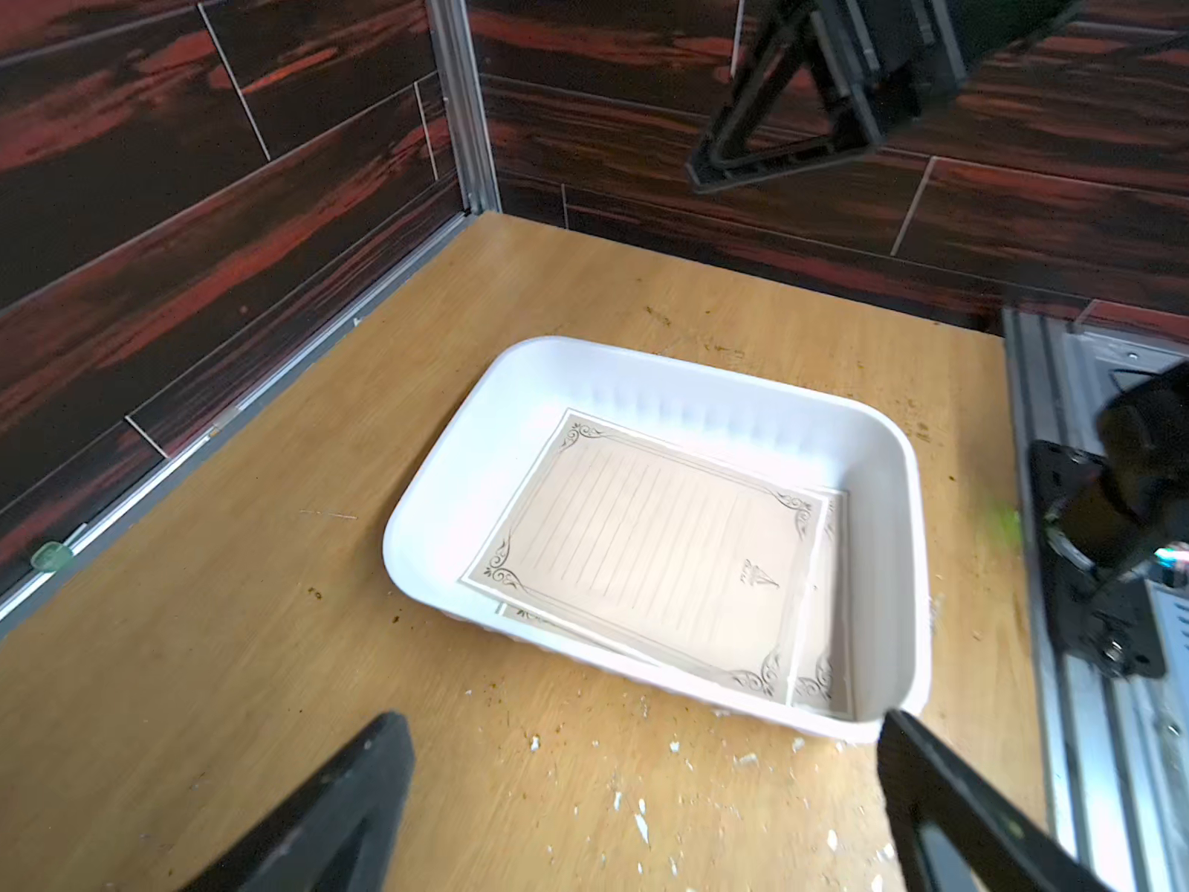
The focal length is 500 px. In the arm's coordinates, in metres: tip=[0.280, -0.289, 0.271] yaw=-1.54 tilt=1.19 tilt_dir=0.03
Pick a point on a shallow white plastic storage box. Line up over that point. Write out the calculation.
Shallow white plastic storage box: pixel (810, 438)
Going straight down, the gripper lands at: (631, 857)
Error right in the picture ≈ 0.155 m
Error up in the picture ≈ 0.265 m
Picture right, in the arm's axes = (cos(yaw), sin(yaw)) = (cos(-1.54), sin(-1.54)) = (0.031, -1.000)
Picture up, in the arm's axes = (-sin(yaw), cos(yaw)) = (1.000, 0.031)
Move = error right × picture right + error up × picture up = 0.155 × (0.031, -1.000) + 0.265 × (1.000, 0.031) = (0.270, -0.147) m
Target = tip + move = (0.280, -0.289) + (0.270, -0.147) = (0.550, -0.436) m
Distance to move = √(0.270² + (-0.147)²) = 0.307 m
Lined up before the move (within 0.02 m)? 0.307 ≥ 0.02, so no
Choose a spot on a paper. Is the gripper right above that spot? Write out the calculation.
Paper: pixel (646, 546)
Going straight down, the gripper lands at: (631, 857)
Error right in the picture ≈ 0.014 m
Error up in the picture ≈ 0.185 m
Picture right, in the arm's axes = (cos(yaw), sin(yaw)) = (cos(-1.54), sin(-1.54)) = (0.031, -1.000)
Picture up, in the arm's axes = (-sin(yaw), cos(yaw)) = (1.000, 0.031)
Move = error right × picture right + error up × picture up = 0.014 × (0.031, -1.000) + 0.185 × (1.000, 0.031) = (0.185, -0.008) m
Target = tip + move = (0.280, -0.289) + (0.185, -0.008) = (0.465, -0.297) m
Distance to move = √(0.185² + (-0.008)²) = 0.185 m
Lined up (within 0.02 m)? 0.185 ≥ 0.02, so no
